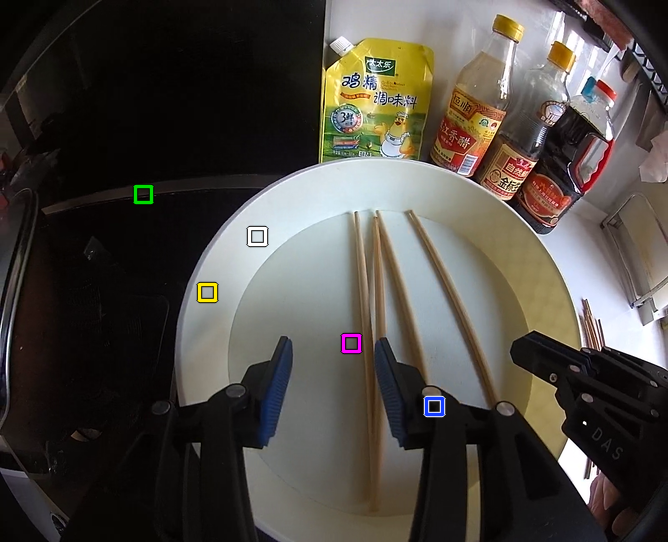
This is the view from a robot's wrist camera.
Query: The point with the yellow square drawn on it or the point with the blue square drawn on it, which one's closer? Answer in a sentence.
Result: For the point with the blue square drawn on it versus the point with the yellow square drawn on it, closer to the camera is the point with the blue square drawn on it.
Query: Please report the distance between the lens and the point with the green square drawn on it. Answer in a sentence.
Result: The camera depth at the point with the green square drawn on it is 273 millimetres.
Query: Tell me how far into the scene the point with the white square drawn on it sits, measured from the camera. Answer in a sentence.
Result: The estimated depth of the point with the white square drawn on it from the camera is 183 millimetres.
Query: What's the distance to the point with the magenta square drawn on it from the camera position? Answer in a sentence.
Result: The distance between the lens and the point with the magenta square drawn on it is 180 millimetres.
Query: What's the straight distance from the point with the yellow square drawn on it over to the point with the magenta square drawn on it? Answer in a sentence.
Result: The 3D distance between the point with the yellow square drawn on it and the point with the magenta square drawn on it comes to 104 millimetres.
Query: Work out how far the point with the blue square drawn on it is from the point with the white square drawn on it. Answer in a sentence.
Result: distance from the point with the blue square drawn on it to the point with the white square drawn on it is roughly 161 millimetres
